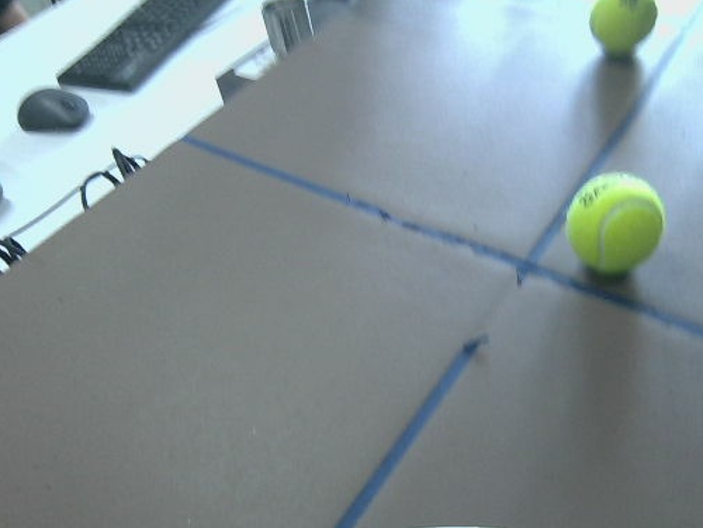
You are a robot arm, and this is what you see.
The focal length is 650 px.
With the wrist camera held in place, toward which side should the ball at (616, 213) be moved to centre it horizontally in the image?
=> Left
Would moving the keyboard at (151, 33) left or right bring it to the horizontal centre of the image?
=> Right
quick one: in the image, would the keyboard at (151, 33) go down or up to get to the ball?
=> Down
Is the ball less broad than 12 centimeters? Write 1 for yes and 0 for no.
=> 1
